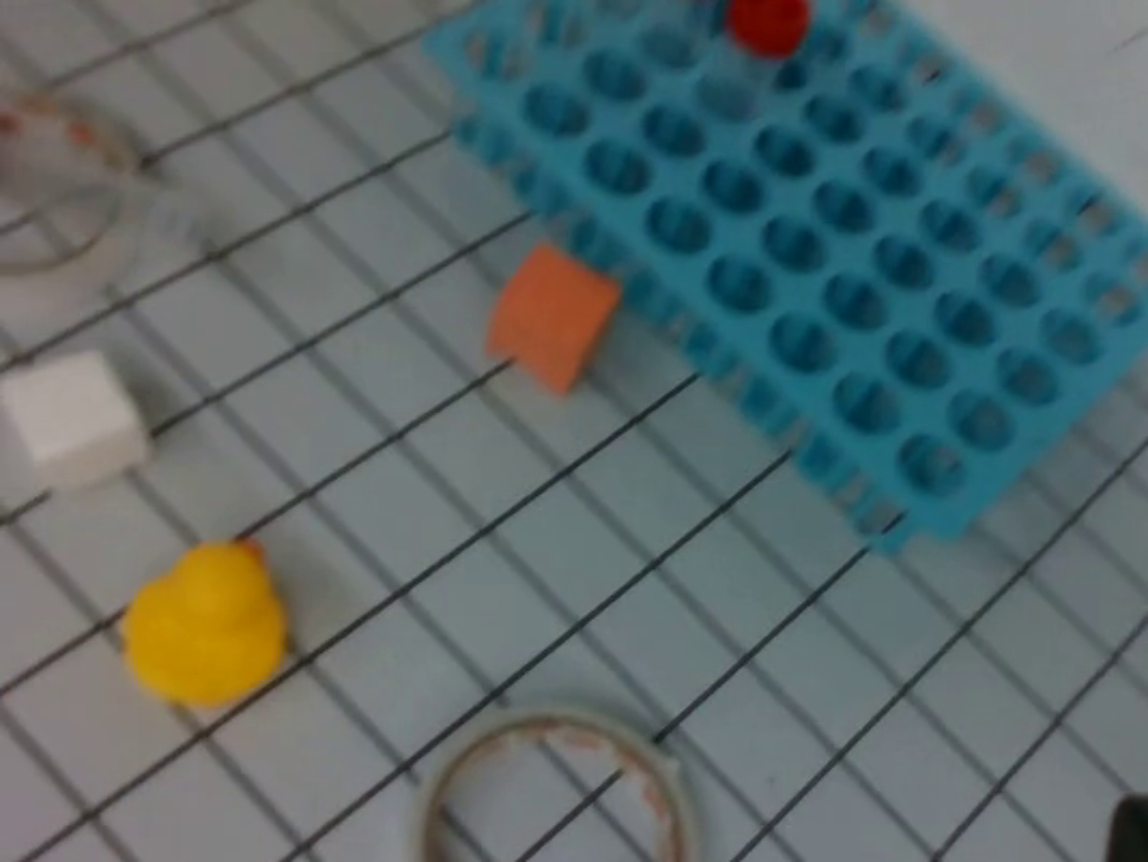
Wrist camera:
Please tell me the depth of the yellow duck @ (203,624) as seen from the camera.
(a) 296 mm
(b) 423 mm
b
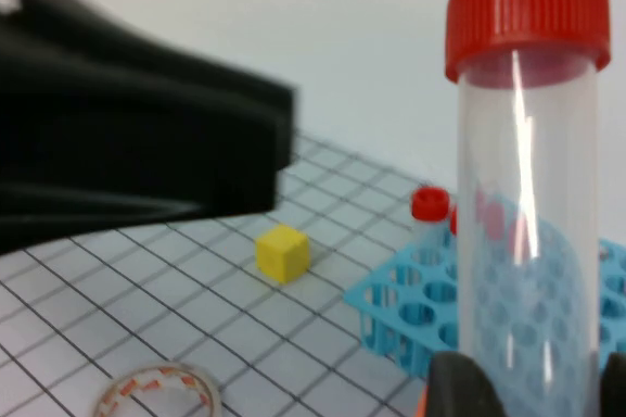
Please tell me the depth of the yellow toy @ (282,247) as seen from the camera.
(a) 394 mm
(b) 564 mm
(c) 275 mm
b
